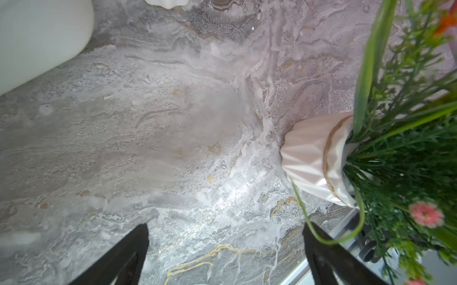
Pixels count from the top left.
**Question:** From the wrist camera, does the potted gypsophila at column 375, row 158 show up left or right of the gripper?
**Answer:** Going by the photo, right.

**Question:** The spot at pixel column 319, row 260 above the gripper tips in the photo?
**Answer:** No.

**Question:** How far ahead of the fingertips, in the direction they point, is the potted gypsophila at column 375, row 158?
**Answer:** Close to 0.046 m.

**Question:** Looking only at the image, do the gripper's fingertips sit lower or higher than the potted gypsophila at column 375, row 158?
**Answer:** In the image, the gripper's fingertips appear lower than the potted gypsophila at column 375, row 158.

